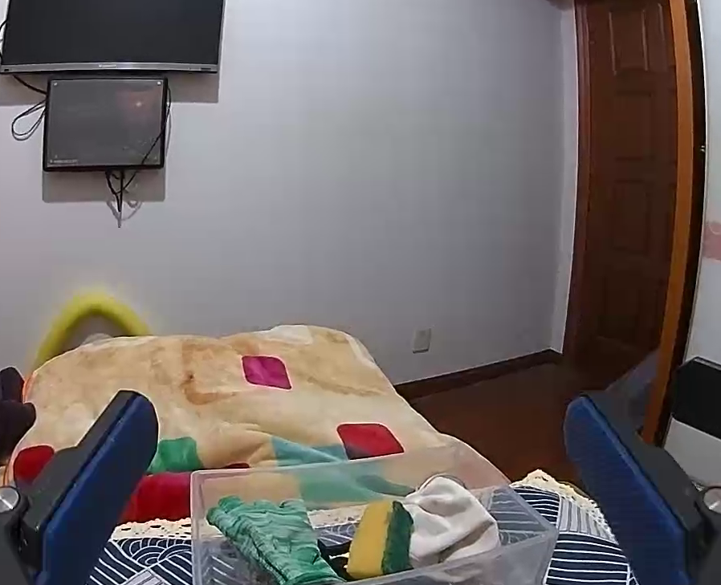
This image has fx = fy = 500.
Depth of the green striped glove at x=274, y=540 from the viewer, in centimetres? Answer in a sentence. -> The camera is separated from the green striped glove at x=274, y=540 by 31.5 centimetres.
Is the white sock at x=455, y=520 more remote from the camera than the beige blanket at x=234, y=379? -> No
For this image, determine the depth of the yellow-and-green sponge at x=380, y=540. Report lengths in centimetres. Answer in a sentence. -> From the viewpoint of this photo, the yellow-and-green sponge at x=380, y=540 is 31.0 centimetres away.
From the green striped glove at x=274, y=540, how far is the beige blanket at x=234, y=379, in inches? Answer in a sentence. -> A string stretched from the green striped glove at x=274, y=540 to the beige blanket at x=234, y=379 would measure 22.1 inches.
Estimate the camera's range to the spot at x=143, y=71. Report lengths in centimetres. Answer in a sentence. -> Seen from the camera, the spot at x=143, y=71 lies at a depth of 132.1 centimetres.
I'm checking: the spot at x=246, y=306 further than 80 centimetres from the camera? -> Yes
